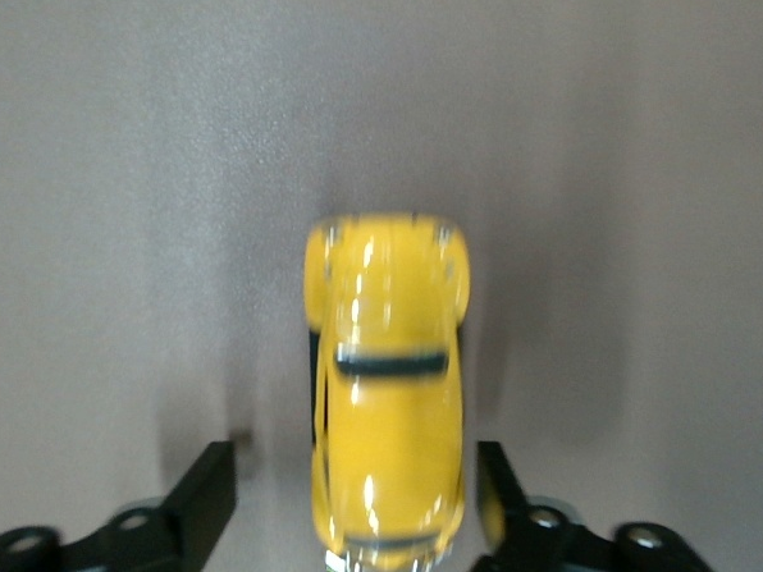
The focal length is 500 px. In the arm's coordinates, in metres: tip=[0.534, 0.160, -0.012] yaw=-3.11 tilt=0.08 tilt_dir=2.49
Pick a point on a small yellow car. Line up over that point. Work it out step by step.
Small yellow car: pixel (387, 278)
Spot straight below the gripper: (355, 457)
Error right in the image ≈ 0.009 m
Error up in the image ≈ 0.065 m
Image right, in the arm's axes = (cos(yaw), sin(yaw)) = (cos(-3.11), sin(-3.11)) = (-1.000, -0.032)
Image up, in the arm's axes = (-sin(yaw), cos(yaw)) = (0.032, -1.000)
Move = error right × image right + error up × image up = 0.009 × (-1.000, -0.032) + 0.065 × (0.032, -1.000) = (-0.007, -0.065) m
Target = tip + move = (0.534, 0.160) + (-0.007, -0.065) = (0.527, 0.095) m
Length of the move = √((-0.007)² + (-0.065)²) = 0.065 m
Lined up before the move (within 0.02 m)? 0.065 ≥ 0.02, so no
